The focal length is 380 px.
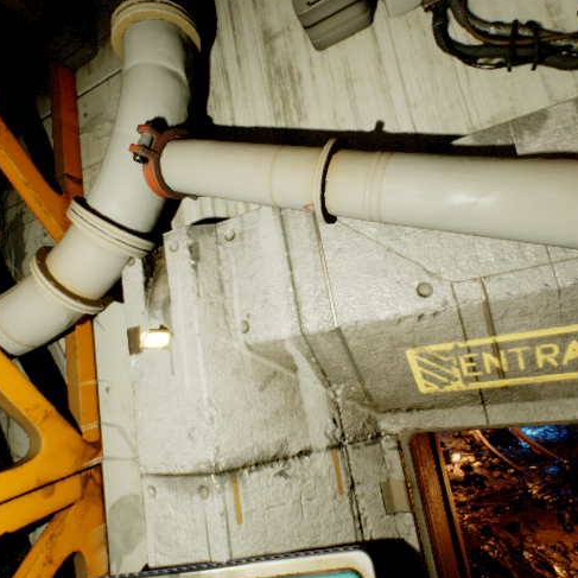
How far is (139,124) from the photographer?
245 cm

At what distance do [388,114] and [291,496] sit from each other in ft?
8.17

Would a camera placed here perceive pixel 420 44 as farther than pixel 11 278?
No

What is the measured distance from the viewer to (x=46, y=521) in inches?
137

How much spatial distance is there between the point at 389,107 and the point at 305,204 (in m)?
0.97

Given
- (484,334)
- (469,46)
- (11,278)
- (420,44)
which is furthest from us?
(11,278)

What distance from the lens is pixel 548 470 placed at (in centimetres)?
710

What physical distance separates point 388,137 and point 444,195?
0.93 m

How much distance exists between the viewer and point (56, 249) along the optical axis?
8.40ft

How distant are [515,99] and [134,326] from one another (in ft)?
9.09

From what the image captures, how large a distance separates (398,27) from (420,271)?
1.68 meters

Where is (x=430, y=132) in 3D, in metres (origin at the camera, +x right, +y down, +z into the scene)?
(0.87, -0.97, 2.35)

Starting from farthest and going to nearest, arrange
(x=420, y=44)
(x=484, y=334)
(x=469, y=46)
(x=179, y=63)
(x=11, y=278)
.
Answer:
(x=11, y=278), (x=179, y=63), (x=420, y=44), (x=469, y=46), (x=484, y=334)

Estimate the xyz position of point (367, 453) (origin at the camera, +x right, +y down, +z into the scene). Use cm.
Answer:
(50, 107, 254)

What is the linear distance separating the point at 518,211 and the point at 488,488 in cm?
687

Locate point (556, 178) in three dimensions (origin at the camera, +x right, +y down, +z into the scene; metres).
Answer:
(1.05, -0.44, 1.54)

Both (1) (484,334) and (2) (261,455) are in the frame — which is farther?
(2) (261,455)

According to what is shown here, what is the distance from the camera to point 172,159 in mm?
2389

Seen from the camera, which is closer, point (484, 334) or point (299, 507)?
point (484, 334)

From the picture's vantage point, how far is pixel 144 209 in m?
2.57

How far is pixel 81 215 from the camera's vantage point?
242cm

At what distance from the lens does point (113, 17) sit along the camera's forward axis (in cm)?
254

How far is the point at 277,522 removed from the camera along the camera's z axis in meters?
2.33
